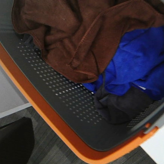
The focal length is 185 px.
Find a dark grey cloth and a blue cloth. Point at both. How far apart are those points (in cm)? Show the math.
Dark grey cloth: at (123, 106), depth: about 37.9 cm
Blue cloth: at (146, 64), depth: about 33.1 cm
Difference in the image plane: about 9.0 cm
Depth difference = 37.9 - 33.1 = 4.8 cm
Distance = sqrt(difference in the image plane^2 + depth difference^2) = sqrt(9.0^2 + 4.8^2) = 10.2 cm
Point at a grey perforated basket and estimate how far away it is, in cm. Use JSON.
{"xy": [56, 93], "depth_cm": 38.2}
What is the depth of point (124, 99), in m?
0.375
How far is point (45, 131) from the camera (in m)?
1.627
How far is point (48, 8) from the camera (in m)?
0.367
